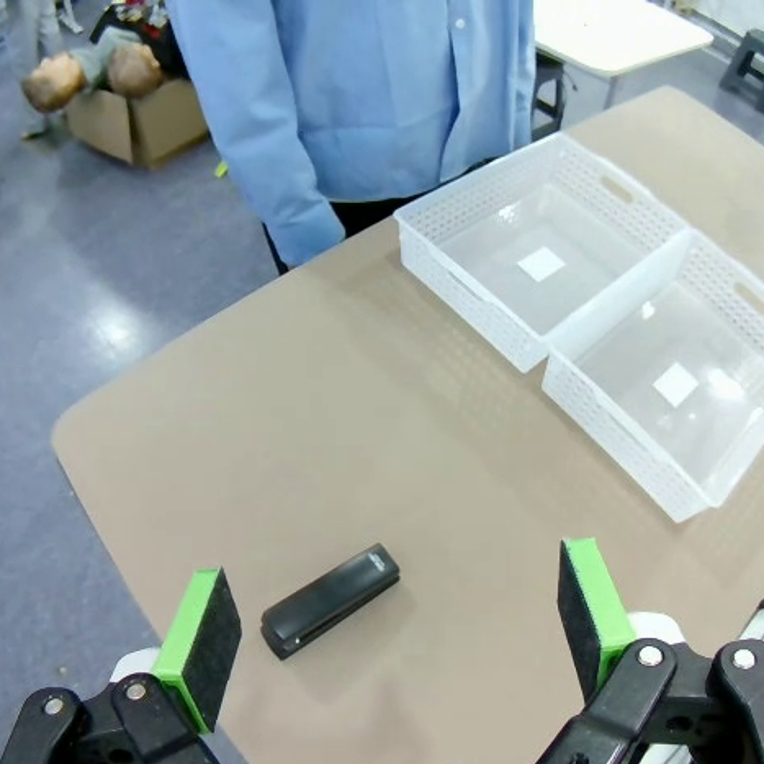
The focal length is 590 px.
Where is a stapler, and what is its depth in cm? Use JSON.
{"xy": [334, 601], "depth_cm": 43.4}
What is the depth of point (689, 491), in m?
0.451
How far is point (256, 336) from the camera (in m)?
0.613
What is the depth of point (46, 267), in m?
1.940
